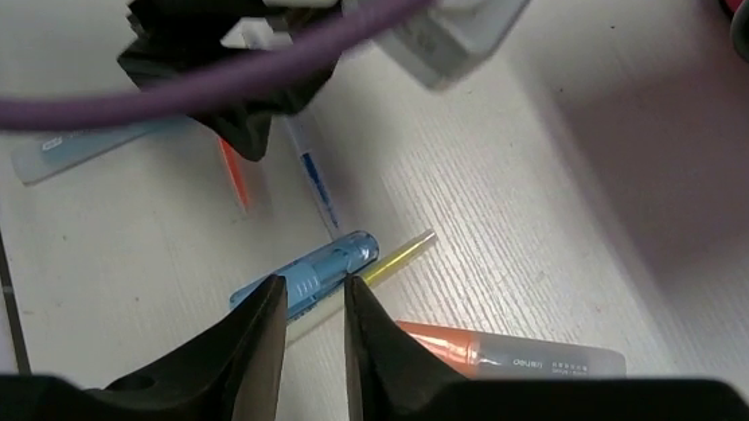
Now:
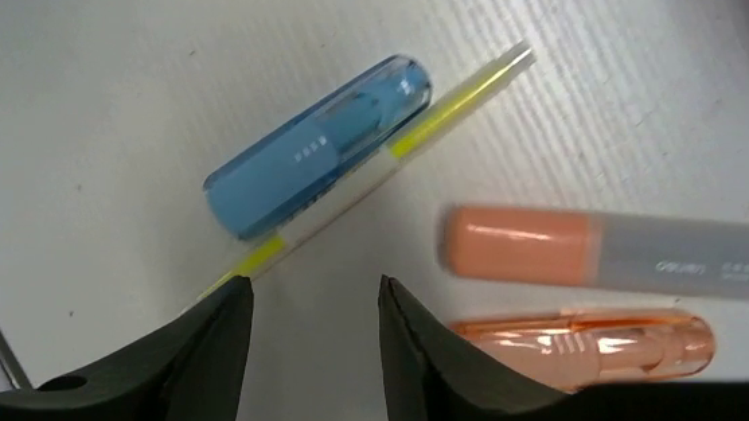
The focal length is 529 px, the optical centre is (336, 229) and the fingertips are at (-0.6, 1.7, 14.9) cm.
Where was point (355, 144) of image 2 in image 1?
[331, 279]
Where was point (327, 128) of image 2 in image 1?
[315, 267]
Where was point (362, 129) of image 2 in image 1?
[336, 270]
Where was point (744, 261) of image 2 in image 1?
[564, 361]
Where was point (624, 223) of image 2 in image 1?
[493, 338]
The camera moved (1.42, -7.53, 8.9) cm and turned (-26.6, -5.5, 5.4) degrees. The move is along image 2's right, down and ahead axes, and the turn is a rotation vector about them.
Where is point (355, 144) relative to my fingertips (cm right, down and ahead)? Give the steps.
In image 1: (331, 279)
Lens distortion: small
Corrected for the turn = (331, 279) rotated by (26.6, 5.5, -5.4) degrees = (377, 21)
Shift in y = 21 − 144 = -123 px
Pixels from centre = 21 − 229 = -208 px
Depth = (focal length × move down − pixels from centre × move ahead) / shift = (529 × (-7.53) − (-208) × 8.9) / (-123) = (-3983.37 − (-1851.2)) / (-123) = -2132.17 / (-123) = 17.3 cm
Right of the camera = (x − centre x) × depth / focal length = (355 − 336) × 17.3 / 529 = 0.6 cm
Down from the camera = (y − centre y) × depth / focal length = (144 − 229) × 17.3 / 529 = -2.8 cm
Offset = (right, down, depth) − fingertips = (0.6, -2.8, 17.3) − (-0.6, 1.7, 14.9) = (1.2, -4.5, 2.4) cm
Between the fingers? no
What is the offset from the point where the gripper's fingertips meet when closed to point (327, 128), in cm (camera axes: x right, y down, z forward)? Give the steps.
In image 1: (315, 267)
Lens distortion: small
Corrected for the turn = (315, 267) rotated by (26.6, 5.5, -5.4) degrees = (359, 10)
Shift in y = 10 − 128 = -118 px
Pixels from centre = 10 − 229 = -219 px
Depth = (focal length × move down − pixels from centre × move ahead) / shift = (529 × (-7.53) − (-219) × 8.9) / (-118) = (-3983.37 − (-1949.1)) / (-118) = -2034.27 / (-118) = 17.2 cm
Right of the camera = (x − centre x) × depth / focal length = (327 − 336) × 17.2 / 529 = -0.3 cm
Down from the camera = (y − centre y) × depth / focal length = (128 − 229) × 17.2 / 529 = -3.3 cm
Offset = (right, down, depth) − fingertips = (-0.3, -3.3, 17.2) − (-0.6, 1.7, 14.9) = (0.3, -5.0, 2.3) cm
Between the fingers? no
